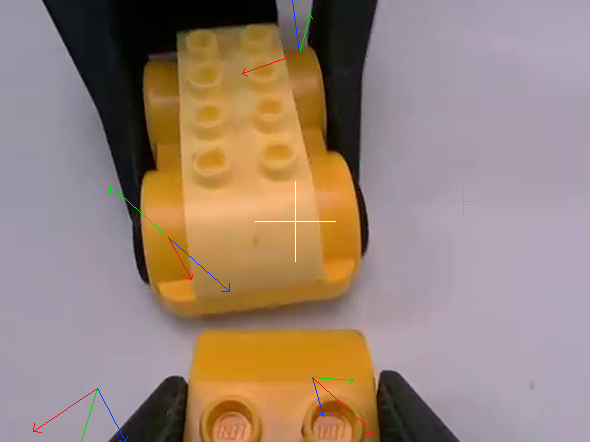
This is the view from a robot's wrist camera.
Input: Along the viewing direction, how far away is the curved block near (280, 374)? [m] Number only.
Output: 0.090
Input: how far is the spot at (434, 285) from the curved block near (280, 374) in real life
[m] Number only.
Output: 0.086
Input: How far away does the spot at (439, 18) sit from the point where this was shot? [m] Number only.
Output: 0.248
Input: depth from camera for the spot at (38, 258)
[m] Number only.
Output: 0.163
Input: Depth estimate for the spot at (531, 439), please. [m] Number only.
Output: 0.137
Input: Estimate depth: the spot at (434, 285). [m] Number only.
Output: 0.163
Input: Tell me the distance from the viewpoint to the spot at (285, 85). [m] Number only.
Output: 0.152
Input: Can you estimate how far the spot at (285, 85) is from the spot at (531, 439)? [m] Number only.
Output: 0.114
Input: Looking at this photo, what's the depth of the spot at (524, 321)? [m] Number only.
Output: 0.157
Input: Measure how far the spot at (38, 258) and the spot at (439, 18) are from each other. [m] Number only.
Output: 0.200
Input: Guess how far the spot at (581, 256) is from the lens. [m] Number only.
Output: 0.171
